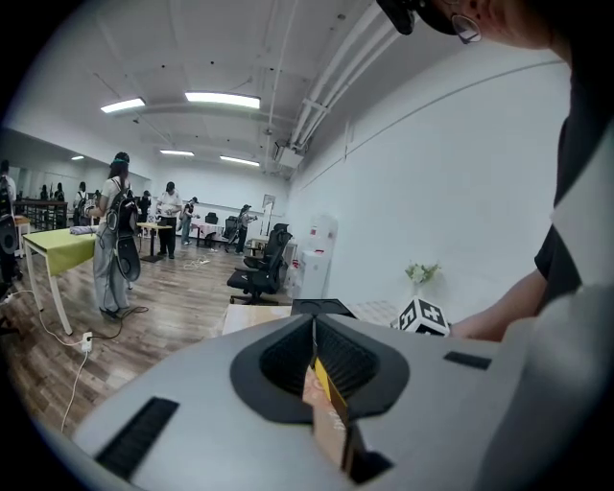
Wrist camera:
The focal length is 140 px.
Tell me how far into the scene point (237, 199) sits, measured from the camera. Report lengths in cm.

I'd say 487.8 cm.

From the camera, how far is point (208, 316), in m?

It's roughly 1.335 m from the lens.

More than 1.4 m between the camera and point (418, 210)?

no

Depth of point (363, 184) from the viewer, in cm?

Roughly 129.6 cm.

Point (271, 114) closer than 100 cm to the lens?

no

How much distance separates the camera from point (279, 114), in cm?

Around 247.0 cm.

